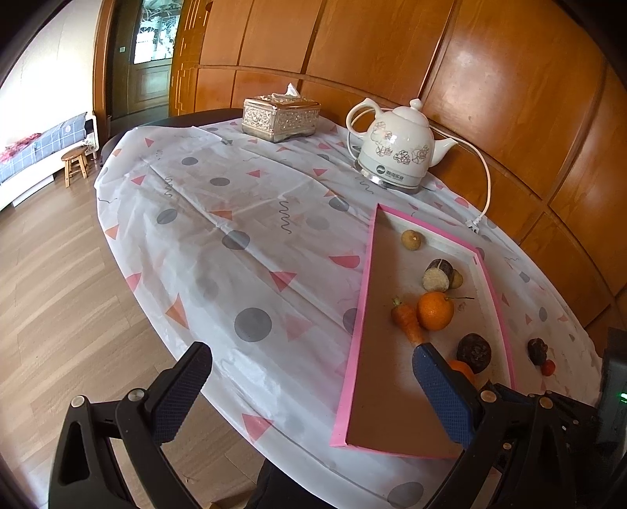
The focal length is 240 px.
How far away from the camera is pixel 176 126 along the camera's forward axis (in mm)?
481

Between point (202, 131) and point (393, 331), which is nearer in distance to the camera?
point (393, 331)

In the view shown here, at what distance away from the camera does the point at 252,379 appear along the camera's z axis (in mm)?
171

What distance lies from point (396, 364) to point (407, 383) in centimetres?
2.0

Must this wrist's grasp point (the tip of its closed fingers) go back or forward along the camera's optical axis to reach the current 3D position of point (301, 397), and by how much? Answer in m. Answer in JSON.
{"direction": "forward", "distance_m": 0.034}

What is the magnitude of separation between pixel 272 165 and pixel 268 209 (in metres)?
0.139

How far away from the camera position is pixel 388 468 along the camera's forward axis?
135 millimetres

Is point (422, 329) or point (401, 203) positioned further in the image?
point (401, 203)

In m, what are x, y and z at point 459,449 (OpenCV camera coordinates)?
(0.132, 0.159, 0.141)

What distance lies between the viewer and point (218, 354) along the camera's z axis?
0.182 m

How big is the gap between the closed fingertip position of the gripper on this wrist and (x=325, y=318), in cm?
8.1

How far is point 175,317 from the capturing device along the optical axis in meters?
0.197

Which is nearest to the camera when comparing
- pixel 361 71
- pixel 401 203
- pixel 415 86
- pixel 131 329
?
pixel 401 203

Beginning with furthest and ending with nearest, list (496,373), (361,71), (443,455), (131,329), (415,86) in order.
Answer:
(131,329) → (361,71) → (415,86) → (496,373) → (443,455)

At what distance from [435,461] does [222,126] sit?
749mm

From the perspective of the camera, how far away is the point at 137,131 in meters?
0.338

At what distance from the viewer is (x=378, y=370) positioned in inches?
7.25

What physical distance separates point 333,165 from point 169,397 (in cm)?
45.7

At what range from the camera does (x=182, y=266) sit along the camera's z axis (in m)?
0.215

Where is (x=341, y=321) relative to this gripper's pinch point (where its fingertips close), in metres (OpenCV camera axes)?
(0.027, 0.009, 0.081)

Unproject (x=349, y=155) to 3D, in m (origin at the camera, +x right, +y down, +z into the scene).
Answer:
(0.089, -0.276, 0.514)

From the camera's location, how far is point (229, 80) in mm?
745

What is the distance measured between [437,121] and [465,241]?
31.9 cm

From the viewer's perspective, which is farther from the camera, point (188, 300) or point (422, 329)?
point (422, 329)

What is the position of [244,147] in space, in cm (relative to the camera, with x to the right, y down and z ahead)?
(-13.8, -25.8, 43.5)

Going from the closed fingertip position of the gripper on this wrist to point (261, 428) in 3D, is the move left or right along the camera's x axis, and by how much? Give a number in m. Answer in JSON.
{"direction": "left", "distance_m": 0.039}

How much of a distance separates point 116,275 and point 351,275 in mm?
957
